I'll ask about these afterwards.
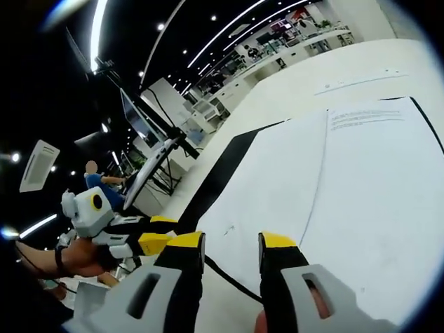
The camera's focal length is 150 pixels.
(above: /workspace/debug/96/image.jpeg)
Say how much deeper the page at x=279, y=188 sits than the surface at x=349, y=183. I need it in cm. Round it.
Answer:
7
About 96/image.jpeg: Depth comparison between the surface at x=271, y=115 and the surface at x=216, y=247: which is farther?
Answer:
surface at x=271, y=115
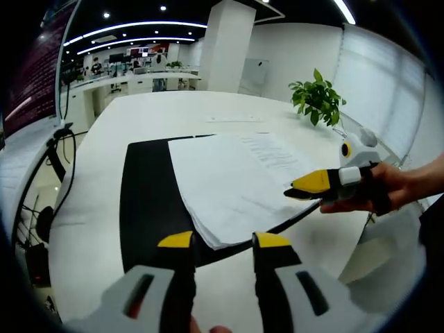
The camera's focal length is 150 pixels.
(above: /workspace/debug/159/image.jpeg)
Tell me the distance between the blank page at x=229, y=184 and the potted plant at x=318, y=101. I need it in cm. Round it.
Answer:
83
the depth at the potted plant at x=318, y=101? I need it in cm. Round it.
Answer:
69
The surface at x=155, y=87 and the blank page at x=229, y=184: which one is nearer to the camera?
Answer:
blank page at x=229, y=184
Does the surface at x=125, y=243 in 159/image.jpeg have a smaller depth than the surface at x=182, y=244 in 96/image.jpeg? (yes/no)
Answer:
no
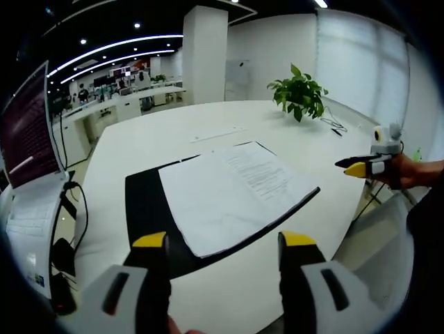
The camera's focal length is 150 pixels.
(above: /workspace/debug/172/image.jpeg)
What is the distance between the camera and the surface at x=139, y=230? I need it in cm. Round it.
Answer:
25
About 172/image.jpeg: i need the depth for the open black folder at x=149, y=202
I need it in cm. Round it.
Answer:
31
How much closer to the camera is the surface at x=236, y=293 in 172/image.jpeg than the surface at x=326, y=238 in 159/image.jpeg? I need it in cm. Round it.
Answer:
3
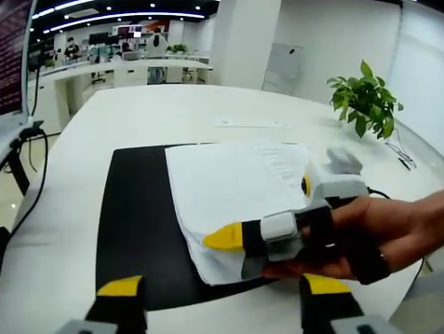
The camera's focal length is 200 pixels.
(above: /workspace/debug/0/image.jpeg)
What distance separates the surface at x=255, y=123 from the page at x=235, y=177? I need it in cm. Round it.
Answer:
33
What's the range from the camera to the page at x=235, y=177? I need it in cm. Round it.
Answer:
34
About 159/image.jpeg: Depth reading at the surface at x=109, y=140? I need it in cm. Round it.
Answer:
33
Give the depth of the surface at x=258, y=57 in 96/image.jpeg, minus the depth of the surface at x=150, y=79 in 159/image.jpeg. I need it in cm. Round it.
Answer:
235
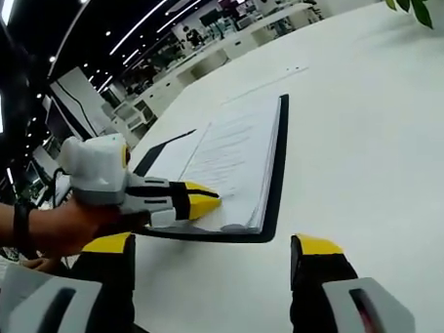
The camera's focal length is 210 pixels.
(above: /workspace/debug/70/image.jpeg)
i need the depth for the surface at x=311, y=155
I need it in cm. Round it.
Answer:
26
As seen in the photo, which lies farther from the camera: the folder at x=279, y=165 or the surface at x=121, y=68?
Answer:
surface at x=121, y=68
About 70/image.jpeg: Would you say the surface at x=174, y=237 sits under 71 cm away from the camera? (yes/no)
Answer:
yes
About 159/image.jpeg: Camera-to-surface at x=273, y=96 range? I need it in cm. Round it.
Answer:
277
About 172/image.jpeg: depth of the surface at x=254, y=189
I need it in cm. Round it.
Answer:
35
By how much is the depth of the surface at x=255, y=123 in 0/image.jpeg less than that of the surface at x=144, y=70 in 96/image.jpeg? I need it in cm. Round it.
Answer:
230
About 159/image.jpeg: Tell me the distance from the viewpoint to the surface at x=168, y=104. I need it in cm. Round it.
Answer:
62
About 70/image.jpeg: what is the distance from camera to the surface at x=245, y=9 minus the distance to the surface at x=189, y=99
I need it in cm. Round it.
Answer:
299
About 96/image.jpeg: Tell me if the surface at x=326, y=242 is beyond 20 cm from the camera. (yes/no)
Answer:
no
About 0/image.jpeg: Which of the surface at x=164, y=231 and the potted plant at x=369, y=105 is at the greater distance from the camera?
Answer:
potted plant at x=369, y=105
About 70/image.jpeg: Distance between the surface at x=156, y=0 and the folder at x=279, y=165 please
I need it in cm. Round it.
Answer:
560
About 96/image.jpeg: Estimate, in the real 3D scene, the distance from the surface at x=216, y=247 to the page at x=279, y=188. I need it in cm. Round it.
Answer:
12
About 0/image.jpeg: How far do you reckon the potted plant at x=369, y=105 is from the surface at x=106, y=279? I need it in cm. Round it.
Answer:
103
